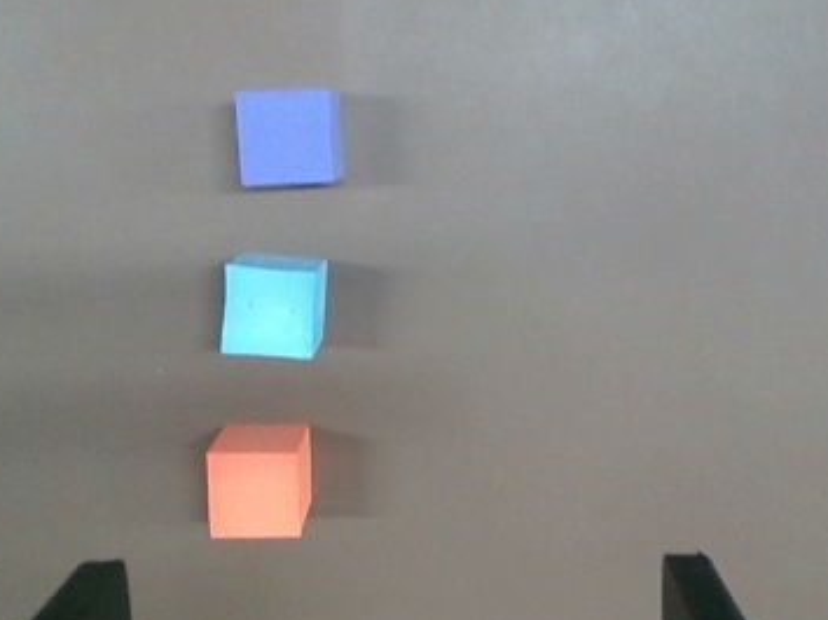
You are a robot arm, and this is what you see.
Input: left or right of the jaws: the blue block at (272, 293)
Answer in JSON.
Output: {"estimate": "left"}
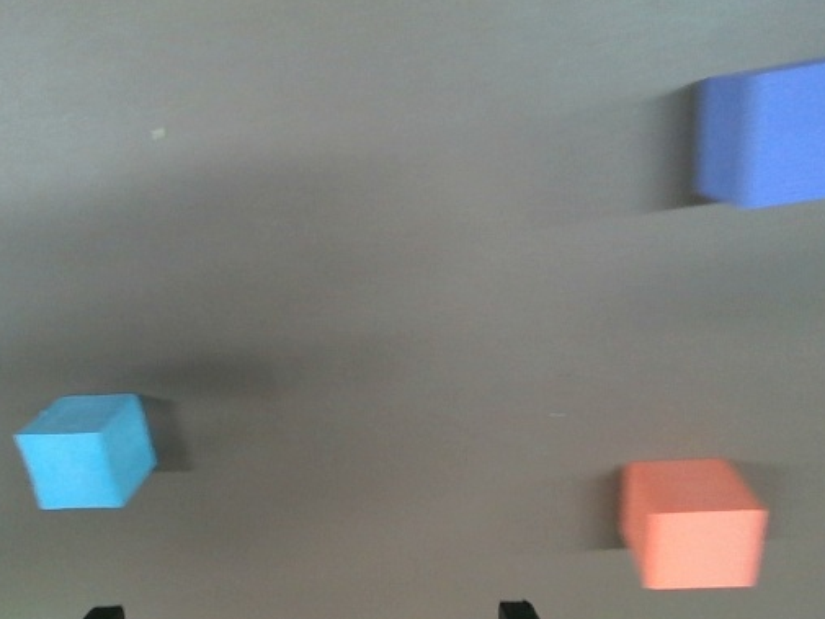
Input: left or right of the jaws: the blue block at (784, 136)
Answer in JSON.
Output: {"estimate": "right"}
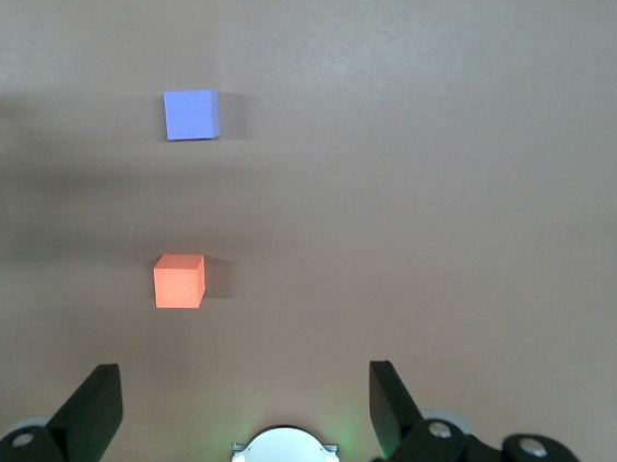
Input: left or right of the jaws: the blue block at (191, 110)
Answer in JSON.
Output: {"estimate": "left"}
